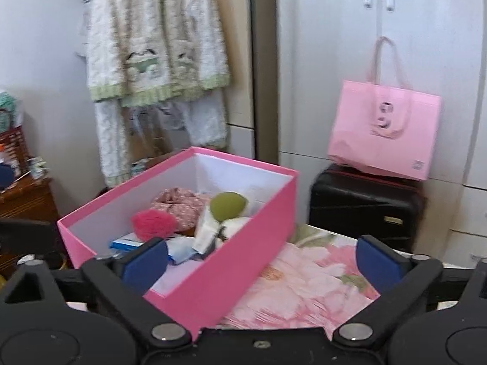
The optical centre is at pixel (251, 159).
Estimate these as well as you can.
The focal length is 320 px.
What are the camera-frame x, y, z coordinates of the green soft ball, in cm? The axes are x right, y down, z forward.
(-4.6, 5.0, 42.2)
